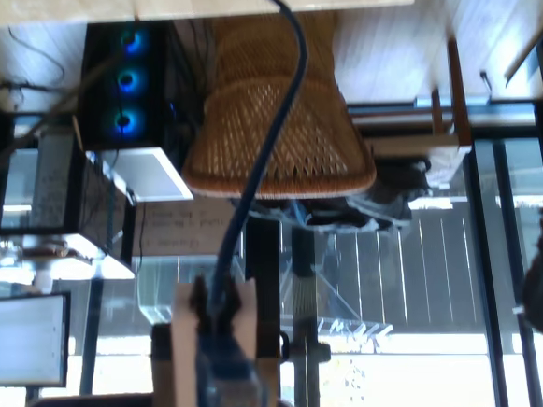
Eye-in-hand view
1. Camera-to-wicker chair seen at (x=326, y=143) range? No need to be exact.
5 feet
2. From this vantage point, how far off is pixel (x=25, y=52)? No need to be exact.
7 feet
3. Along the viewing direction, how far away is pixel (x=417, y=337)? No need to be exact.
10 feet
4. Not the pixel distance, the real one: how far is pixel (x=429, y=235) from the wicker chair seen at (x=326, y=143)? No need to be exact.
6 feet
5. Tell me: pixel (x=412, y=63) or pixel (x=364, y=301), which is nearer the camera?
pixel (x=412, y=63)
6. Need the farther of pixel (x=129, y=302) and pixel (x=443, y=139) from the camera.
pixel (x=129, y=302)
